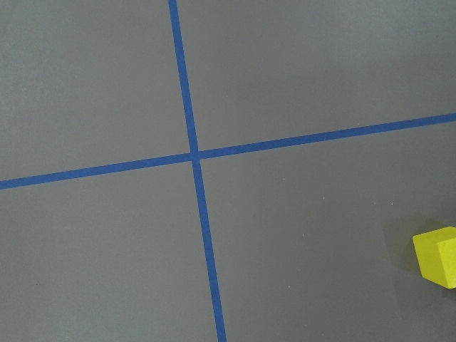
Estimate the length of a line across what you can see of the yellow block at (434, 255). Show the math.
True size ≈ 5.7 cm
Edges: (434, 231), (434, 281)
Size in pixels = 281 − 231 = 50 px
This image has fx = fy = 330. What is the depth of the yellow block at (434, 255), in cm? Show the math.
Distance = focal length × true size / size in pixels = 330 × 5.7 / 50 = 37.6 cm
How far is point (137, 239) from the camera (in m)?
0.40
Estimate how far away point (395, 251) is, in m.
0.40
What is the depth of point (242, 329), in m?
0.39
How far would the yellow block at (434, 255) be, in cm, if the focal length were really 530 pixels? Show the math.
Distance = focal length × true size / size in pixels = 530 × 5.7 / 50 = 60.4 cm
